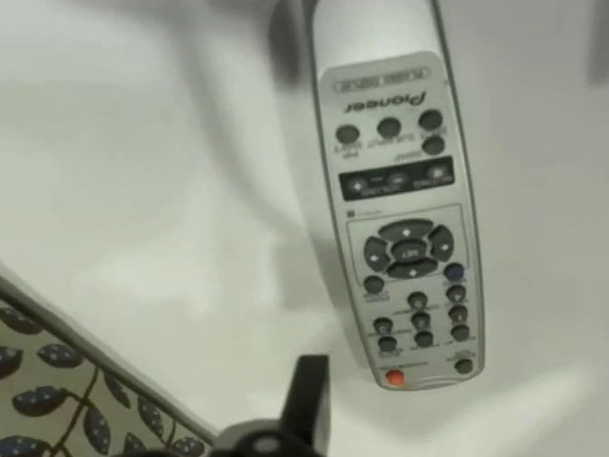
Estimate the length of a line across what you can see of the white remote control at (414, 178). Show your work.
Physical size ~ 4.5 cm
Endpoints: (327, 194), (469, 169)
Apparent size = sqrt((469 - 327)**2 + (194 - 169)**2) = 144 px
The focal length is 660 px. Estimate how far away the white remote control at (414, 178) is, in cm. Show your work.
Distance = focal length * physical size / apparent size = 660 * 4.5 / 144 = 20.6 cm
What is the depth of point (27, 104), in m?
0.199
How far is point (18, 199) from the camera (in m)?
0.216
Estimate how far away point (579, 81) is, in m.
0.208
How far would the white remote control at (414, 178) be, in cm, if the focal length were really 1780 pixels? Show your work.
Distance = focal length * physical size / apparent size = 1780 * 4.5 / 144 = 55.6 cm
